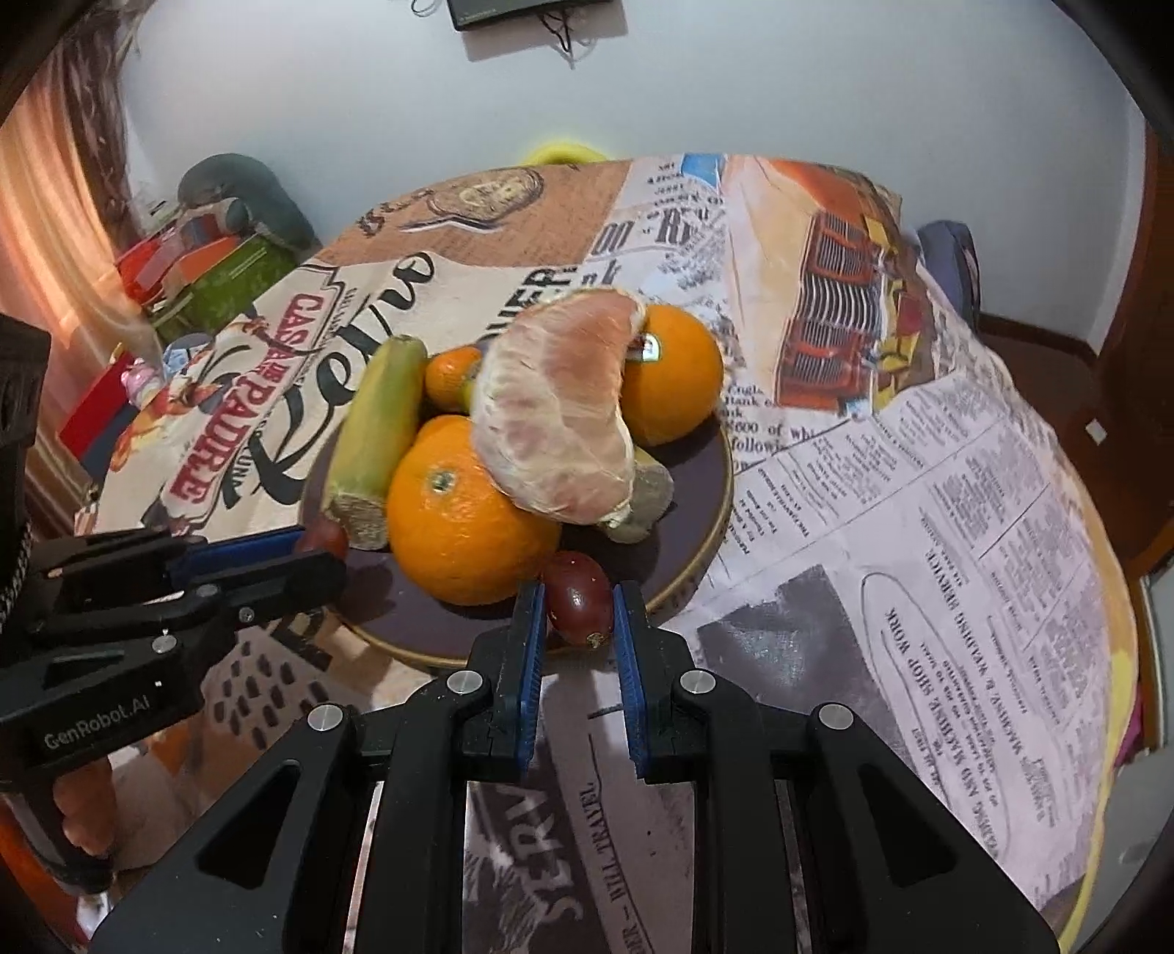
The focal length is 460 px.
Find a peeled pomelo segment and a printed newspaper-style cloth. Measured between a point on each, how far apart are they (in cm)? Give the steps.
Peeled pomelo segment: at (552, 439), depth: about 11.9 cm
Printed newspaper-style cloth: at (915, 561), depth: about 13.9 cm
Difference across the image: about 14.5 cm
Depth difference = 13.9 - 11.9 = 2.0 cm
Distance = sqrt(difference across the image^2 + depth difference^2) = sqrt(14.5^2 + 2.0^2) = 14.6 cm
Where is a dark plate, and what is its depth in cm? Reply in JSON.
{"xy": [385, 607], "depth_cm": 15.4}
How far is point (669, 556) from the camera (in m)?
0.154
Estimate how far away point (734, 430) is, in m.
0.199
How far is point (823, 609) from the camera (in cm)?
14.0
